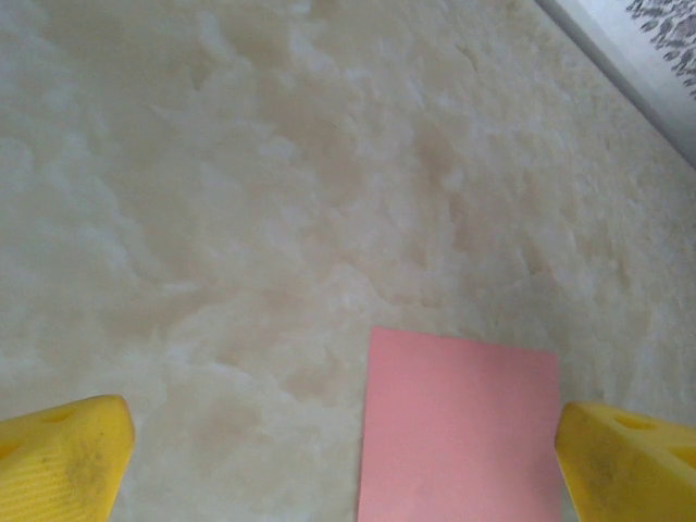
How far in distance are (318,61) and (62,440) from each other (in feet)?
0.737

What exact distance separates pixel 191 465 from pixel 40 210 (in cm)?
11.6

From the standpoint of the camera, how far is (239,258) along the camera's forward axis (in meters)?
0.199

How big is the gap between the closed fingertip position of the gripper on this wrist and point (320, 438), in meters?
0.129

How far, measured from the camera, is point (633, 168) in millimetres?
484

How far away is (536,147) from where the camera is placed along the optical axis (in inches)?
14.38

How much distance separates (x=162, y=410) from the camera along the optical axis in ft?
0.564

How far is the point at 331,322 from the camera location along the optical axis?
0.224 metres

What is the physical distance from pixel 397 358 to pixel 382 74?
0.175 meters

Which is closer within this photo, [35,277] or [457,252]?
[35,277]

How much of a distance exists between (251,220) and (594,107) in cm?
41.5

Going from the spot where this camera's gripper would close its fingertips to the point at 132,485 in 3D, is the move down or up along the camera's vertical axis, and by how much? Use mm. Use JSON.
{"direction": "down", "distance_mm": 50}

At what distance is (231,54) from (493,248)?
0.215 meters

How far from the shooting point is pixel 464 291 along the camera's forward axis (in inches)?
11.32

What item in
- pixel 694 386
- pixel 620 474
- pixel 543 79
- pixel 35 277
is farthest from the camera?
pixel 694 386

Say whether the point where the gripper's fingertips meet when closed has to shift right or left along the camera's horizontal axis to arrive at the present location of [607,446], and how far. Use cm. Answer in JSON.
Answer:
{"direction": "right", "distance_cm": 4.8}

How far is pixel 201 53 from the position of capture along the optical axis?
201 millimetres

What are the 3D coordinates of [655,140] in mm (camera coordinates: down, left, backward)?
(-158, -400, -538)

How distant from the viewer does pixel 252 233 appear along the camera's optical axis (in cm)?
20.5

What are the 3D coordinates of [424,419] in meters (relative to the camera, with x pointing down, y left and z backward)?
(0.091, -0.050, -0.253)

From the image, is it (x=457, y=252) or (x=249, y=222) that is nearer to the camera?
(x=249, y=222)

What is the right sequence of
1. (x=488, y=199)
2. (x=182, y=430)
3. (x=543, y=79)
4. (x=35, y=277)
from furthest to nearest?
(x=543, y=79)
(x=488, y=199)
(x=182, y=430)
(x=35, y=277)

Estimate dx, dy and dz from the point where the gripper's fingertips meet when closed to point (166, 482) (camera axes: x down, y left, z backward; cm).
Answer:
(5.3, 7.0, -7.6)

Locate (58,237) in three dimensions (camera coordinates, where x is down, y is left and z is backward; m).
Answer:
(-0.010, 0.106, -0.159)

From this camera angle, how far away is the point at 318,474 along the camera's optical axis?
208mm

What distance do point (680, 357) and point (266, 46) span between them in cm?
56.0

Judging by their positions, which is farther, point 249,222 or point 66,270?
point 249,222
